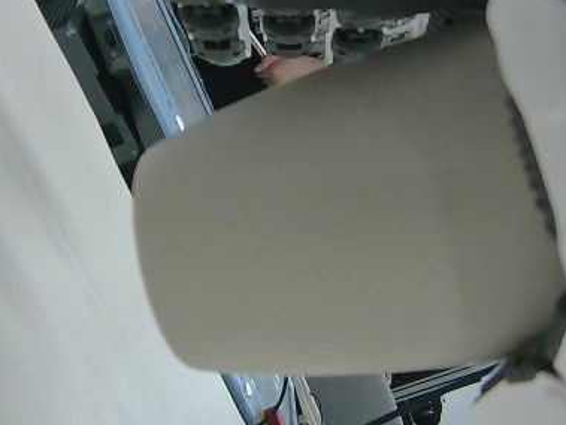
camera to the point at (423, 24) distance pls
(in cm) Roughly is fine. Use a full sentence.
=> Along the camera's viewing axis, the point at (423, 24) is 15 centimetres out.
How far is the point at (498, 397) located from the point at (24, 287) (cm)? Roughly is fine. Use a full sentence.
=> The direct distance between the point at (498, 397) and the point at (24, 287) works out to 22 centimetres.
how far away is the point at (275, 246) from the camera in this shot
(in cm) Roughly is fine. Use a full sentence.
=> The range from the camera to the point at (275, 246) is 12 centimetres.
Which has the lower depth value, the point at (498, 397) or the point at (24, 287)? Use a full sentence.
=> Comparing how far the point at (498, 397) and the point at (24, 287) are from the camera, the nearer is the point at (498, 397).
